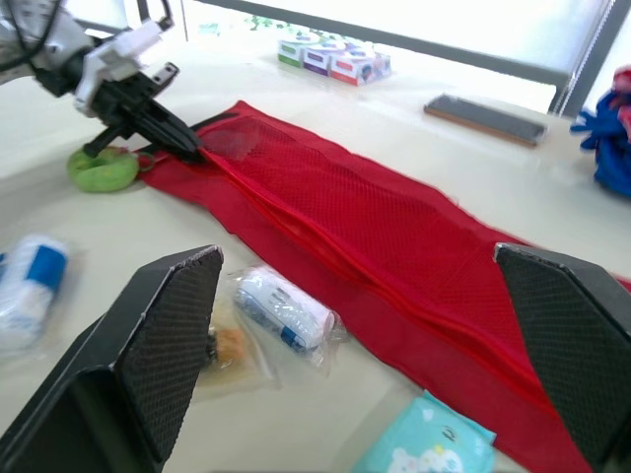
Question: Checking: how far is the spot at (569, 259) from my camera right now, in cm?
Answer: 7.8

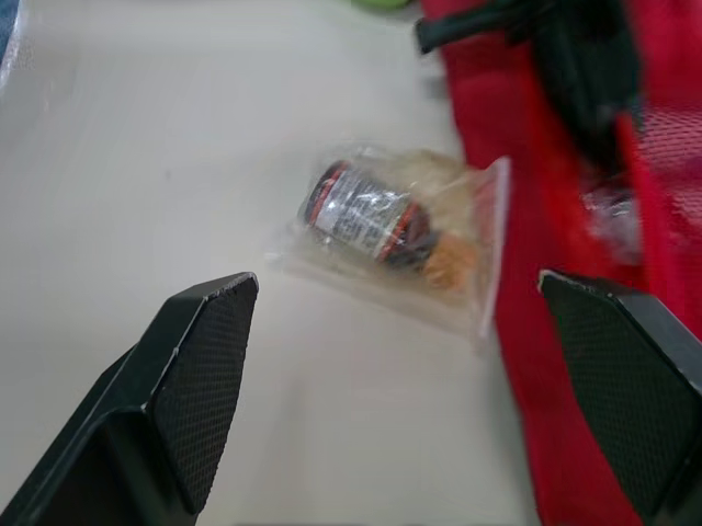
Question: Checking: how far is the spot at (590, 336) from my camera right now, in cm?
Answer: 8.0

